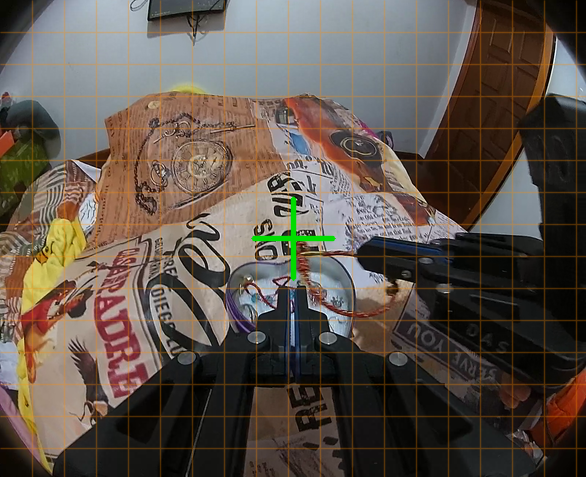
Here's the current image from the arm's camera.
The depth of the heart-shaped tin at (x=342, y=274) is 0.188 metres.
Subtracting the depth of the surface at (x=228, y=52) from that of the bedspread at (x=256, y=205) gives -0.603 metres.
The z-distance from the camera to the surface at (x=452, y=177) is 1.589 metres.
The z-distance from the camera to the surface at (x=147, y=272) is 0.185 metres.
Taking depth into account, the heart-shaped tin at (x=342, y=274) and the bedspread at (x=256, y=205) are 0.138 metres apart.
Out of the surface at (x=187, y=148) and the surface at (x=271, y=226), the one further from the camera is the surface at (x=187, y=148).
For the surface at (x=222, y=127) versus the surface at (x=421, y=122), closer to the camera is the surface at (x=222, y=127).
